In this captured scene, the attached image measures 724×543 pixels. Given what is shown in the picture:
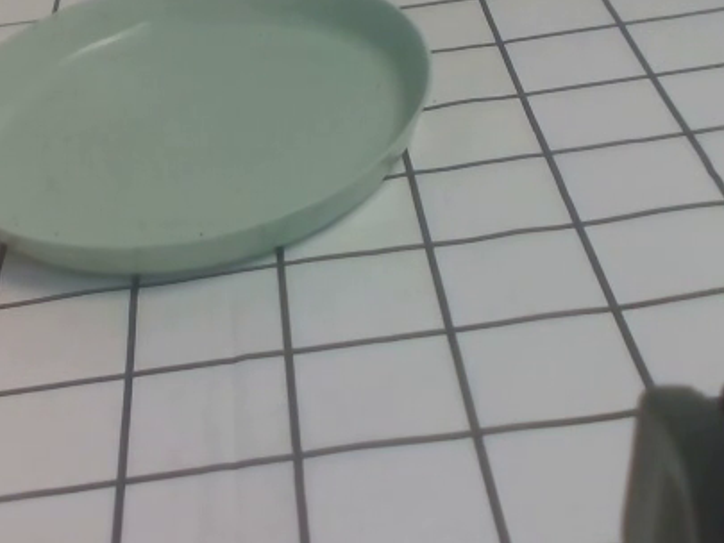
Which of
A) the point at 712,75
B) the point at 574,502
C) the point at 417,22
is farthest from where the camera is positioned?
the point at 417,22

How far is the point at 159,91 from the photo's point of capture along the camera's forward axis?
443 mm

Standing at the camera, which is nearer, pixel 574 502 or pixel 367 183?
pixel 574 502

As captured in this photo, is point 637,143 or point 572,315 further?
point 637,143

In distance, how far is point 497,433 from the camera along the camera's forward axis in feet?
1.002

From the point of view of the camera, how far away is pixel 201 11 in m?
0.482

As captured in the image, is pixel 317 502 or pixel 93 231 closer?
pixel 317 502

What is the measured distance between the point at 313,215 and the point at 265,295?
3.2 cm

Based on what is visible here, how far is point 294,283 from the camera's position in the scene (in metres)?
0.357

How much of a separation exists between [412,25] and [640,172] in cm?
11.1

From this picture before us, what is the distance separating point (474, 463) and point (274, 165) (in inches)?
5.93

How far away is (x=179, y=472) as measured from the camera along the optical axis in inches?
11.95

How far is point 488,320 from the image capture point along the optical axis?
33.7cm

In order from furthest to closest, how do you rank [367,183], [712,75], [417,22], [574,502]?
[417,22] > [712,75] > [367,183] > [574,502]

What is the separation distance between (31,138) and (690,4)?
0.276 metres

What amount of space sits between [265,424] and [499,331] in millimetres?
77

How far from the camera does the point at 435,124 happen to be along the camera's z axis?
1.362 feet

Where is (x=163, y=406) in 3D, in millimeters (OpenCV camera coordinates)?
(-59, 40, 322)

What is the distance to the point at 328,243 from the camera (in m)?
0.369

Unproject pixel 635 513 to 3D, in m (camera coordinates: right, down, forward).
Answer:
(0.029, 0.026, 0.119)

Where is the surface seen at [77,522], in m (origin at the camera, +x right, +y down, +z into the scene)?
(-0.078, 0.069, 0.293)

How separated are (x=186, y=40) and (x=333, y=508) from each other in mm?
254

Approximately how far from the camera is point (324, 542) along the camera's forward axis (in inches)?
11.16
